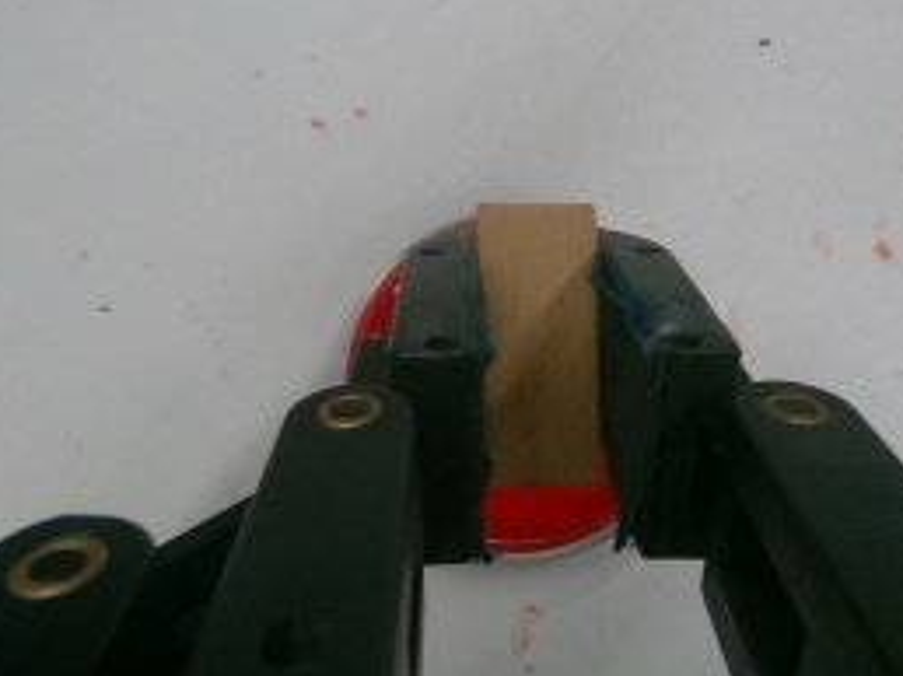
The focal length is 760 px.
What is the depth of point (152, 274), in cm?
19.7
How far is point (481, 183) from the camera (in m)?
0.194
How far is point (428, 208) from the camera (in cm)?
19.4
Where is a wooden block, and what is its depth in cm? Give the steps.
Location: (537, 236)
Endpoints: (537, 204), (537, 485)
Apparent size = 485 - 204 = 281 px
True size ≈ 3.9 cm
Distance from the camera = focal length * true size / apparent size = 760 * 3.9 / 281 = 10.5 cm
